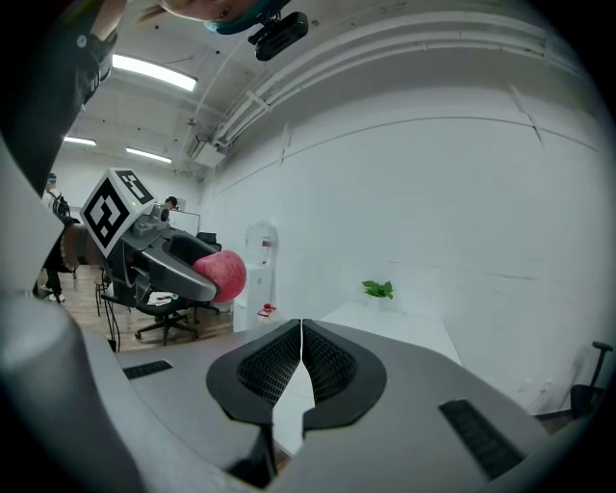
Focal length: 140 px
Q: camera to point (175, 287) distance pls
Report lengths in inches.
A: 4.8 inches
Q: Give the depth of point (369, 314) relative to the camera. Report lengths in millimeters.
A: 744 millimeters
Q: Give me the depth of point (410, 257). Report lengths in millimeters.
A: 771 millimeters
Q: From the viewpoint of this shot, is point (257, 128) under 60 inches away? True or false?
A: False
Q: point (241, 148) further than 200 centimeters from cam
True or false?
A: True
